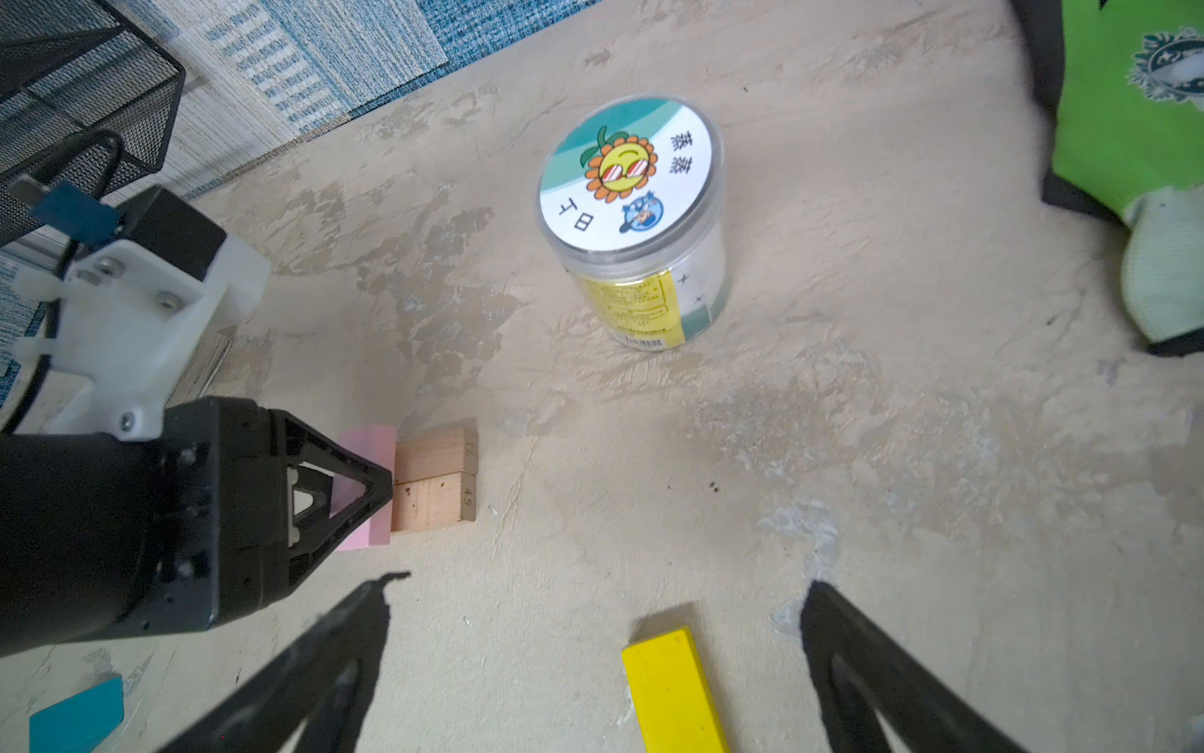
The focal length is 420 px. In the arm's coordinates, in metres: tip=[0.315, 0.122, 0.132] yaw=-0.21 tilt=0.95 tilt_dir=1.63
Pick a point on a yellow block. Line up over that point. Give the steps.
Yellow block: at (675, 694)
Spot straight below the gripper: (678, 596)
Error right in the picture ≈ -0.002 m
Error up in the picture ≈ -0.033 m
Picture right, in the arm's axes = (cos(yaw), sin(yaw)) = (cos(-0.21), sin(-0.21)) = (0.978, -0.208)
Picture up, in the arm's axes = (-sin(yaw), cos(yaw)) = (0.208, 0.978)
Move = error right × picture right + error up × picture up = -0.002 × (0.978, -0.208) + (-0.033) × (0.208, 0.978) = (-0.009, -0.032) m
Target = tip + move = (0.315, 0.122) + (-0.009, -0.032) = (0.306, 0.090) m
Length of the move = √((-0.009)² + (-0.032)²) = 0.033 m
Lined up before moving (within 0.02 m)? 0.033 ≥ 0.02, so no
